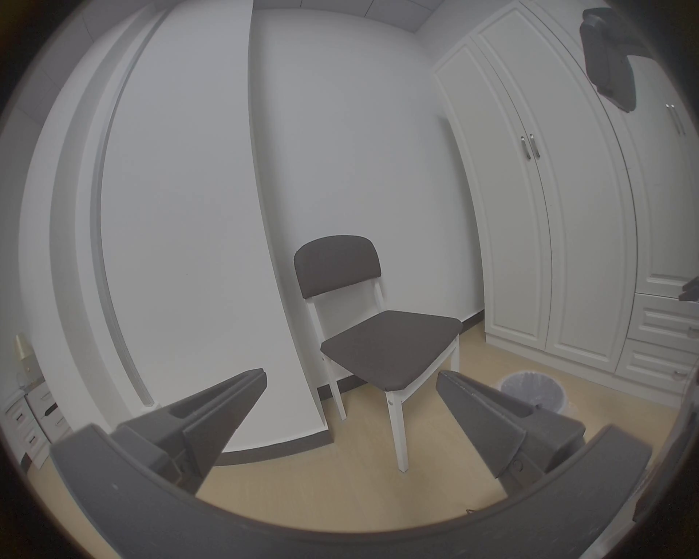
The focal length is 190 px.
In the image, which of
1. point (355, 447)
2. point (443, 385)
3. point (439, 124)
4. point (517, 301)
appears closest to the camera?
point (443, 385)

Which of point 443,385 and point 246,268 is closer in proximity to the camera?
point 443,385

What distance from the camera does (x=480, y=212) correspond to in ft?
2.87

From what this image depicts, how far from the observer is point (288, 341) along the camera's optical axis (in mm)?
558

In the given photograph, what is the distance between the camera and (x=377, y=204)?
3.068 ft

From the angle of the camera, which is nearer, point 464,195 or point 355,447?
point 355,447

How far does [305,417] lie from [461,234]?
1369 mm

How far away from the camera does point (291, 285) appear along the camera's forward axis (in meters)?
0.83

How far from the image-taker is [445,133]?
42.08 inches

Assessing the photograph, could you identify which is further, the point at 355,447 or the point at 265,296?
the point at 355,447

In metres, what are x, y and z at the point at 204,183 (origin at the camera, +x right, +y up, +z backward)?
(-0.437, 0.289, -0.438)

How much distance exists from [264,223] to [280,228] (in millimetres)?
218

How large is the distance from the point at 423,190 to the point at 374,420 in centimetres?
126.0

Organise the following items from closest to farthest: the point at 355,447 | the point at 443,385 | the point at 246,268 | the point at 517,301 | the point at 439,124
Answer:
the point at 443,385 < the point at 246,268 < the point at 355,447 < the point at 517,301 < the point at 439,124

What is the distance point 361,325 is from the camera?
0.74m

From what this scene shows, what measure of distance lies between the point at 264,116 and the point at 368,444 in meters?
1.56

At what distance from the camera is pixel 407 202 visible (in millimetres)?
995

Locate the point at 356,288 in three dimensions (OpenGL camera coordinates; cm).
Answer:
(3.4, -3.9, -92.7)

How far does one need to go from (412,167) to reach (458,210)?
44.2cm

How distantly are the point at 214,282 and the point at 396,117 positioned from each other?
1314 millimetres

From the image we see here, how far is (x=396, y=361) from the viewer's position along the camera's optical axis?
1.478 feet

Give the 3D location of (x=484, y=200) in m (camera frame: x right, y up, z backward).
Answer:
(0.723, 0.426, -0.829)

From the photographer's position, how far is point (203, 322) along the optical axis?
47.2cm
